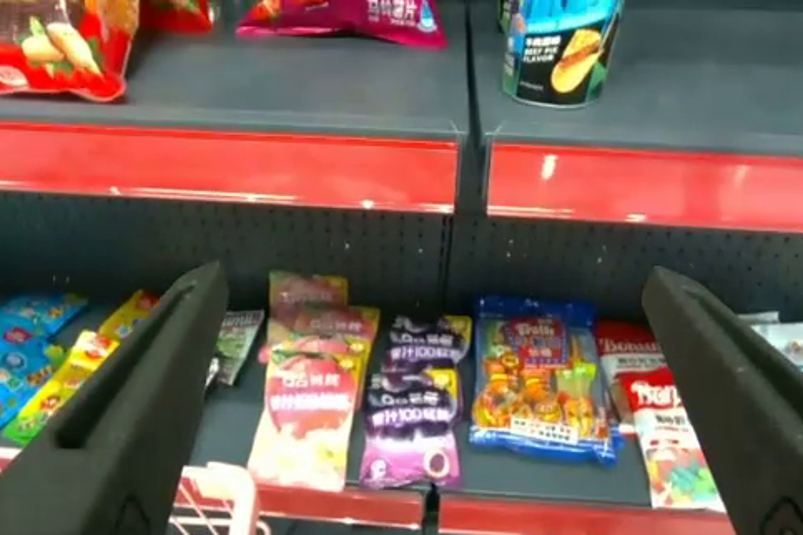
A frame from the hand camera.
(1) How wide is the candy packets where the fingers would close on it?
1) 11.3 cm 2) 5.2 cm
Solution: 1
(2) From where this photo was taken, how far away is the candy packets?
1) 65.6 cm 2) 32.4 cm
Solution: 1
